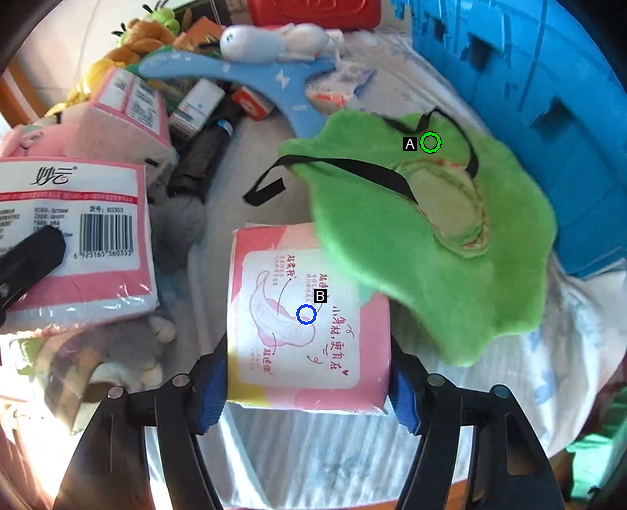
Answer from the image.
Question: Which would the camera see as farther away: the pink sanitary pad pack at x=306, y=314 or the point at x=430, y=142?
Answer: point at x=430, y=142

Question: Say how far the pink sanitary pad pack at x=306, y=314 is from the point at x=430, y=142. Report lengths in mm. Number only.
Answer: 174

